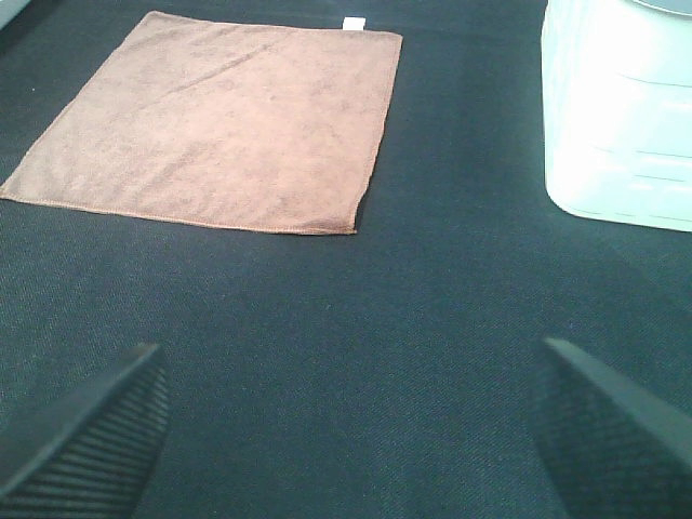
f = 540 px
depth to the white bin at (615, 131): 38.7 cm.
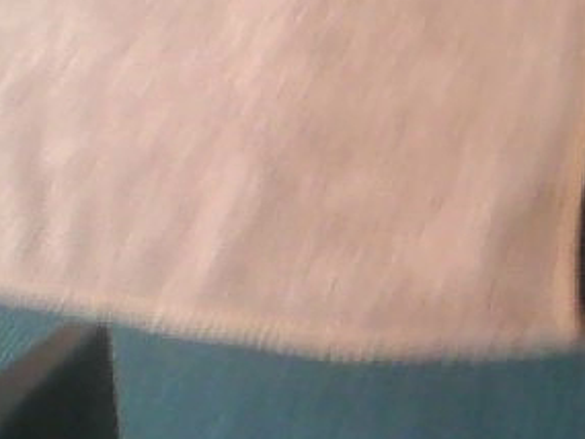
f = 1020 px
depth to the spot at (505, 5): 18.4 cm.
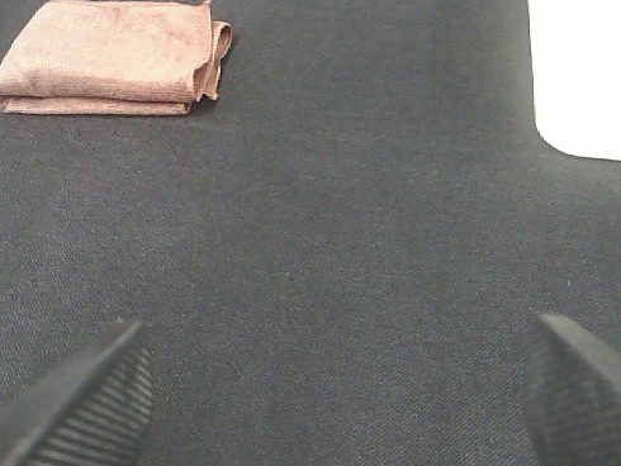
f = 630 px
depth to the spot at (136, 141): 49.8 cm.
